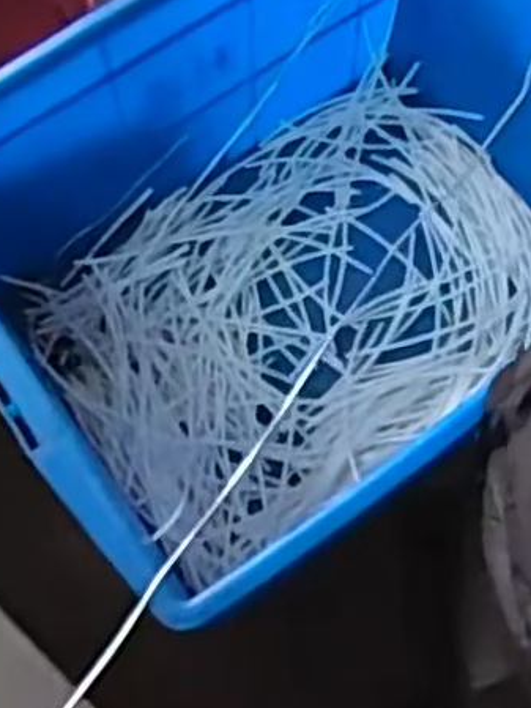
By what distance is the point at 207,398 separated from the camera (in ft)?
3.210

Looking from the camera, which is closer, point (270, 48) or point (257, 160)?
point (270, 48)

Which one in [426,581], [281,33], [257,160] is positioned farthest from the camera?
[257,160]

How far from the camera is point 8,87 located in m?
0.763

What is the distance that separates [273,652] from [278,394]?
0.264 metres

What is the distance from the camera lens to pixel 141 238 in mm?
1025

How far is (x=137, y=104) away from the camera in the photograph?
89.9 cm

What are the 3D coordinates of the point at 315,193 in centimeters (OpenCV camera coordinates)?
(5.4, -17.3, 107.5)

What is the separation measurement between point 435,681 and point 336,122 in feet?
1.956

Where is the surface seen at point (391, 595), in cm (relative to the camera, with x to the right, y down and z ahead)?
(9.8, 18.5, 80.8)

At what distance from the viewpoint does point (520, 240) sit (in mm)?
1044

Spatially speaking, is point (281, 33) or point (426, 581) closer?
point (426, 581)

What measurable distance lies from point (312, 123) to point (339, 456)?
0.376 meters

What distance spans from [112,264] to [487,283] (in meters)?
0.380

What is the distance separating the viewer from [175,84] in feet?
2.972

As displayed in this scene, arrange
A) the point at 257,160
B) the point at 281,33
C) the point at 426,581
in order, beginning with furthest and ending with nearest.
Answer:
the point at 257,160 > the point at 281,33 > the point at 426,581

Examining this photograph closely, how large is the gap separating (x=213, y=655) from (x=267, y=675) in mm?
43

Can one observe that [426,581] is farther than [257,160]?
No

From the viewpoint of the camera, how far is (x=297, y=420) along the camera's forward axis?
3.234 feet

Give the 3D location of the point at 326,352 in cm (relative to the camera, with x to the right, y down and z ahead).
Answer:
(6.2, -0.3, 102.0)

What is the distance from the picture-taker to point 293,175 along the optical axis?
108.7cm

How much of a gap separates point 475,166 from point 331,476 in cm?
37.2

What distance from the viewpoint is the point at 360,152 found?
1.100 meters
